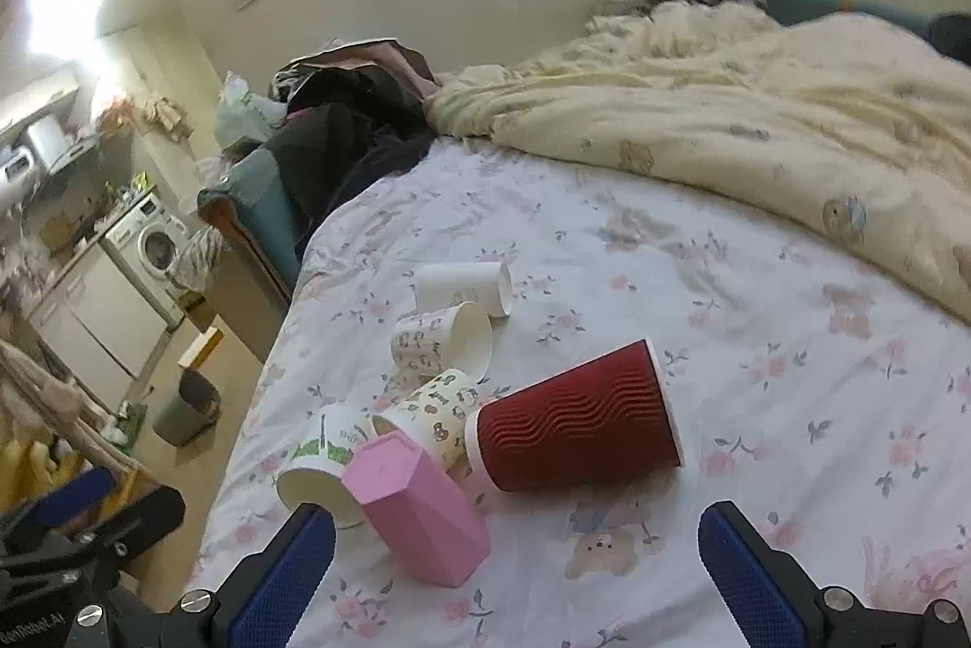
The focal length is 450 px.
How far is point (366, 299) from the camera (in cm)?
51.6
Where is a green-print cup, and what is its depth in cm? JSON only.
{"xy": [311, 478], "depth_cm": 29.3}
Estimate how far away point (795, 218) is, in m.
0.37
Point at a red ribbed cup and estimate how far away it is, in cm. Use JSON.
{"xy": [600, 422], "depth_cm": 25.0}
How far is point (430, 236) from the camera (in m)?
0.59
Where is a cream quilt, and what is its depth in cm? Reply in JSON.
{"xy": [841, 125], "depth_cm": 39.5}
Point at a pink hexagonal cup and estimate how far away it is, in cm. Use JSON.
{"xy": [415, 507], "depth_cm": 23.0}
